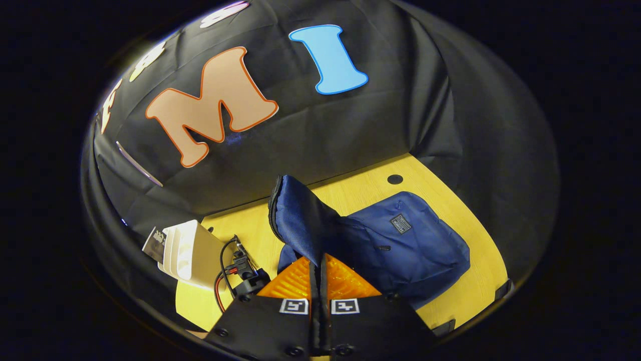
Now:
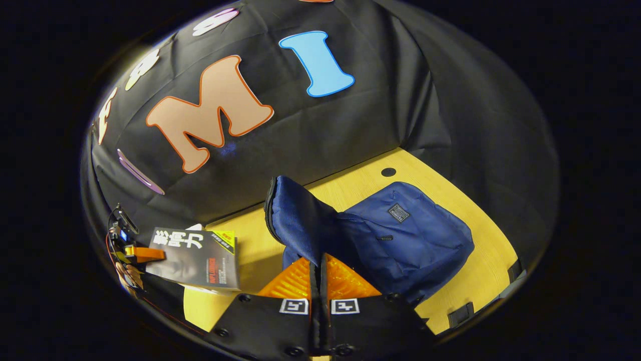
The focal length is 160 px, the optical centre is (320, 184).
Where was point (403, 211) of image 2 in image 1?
[406, 222]
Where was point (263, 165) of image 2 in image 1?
[264, 163]
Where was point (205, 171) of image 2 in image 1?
[203, 166]
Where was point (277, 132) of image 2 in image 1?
[281, 129]
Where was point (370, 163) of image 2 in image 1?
[376, 167]
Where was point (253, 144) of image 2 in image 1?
[254, 140]
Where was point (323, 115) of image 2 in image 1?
[331, 114]
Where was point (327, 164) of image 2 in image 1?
[331, 166]
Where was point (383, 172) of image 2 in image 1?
[390, 179]
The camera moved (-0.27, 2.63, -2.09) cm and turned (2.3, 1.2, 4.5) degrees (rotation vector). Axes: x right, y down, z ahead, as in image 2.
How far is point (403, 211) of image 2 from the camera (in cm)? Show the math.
In image 1: (406, 222)
Lens distortion: too large to triangulate
Depth by eye ~ 30.0 cm
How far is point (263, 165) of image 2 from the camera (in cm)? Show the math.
In image 1: (264, 163)
Lens distortion: small
Without the rotation = (264, 163) rotated by (-2.3, -1.2, -4.5) degrees = (259, 174)
Parallax in y = 174 - 165 = 9 px, too small to triangulate
Depth by eye ~ 44.6 cm
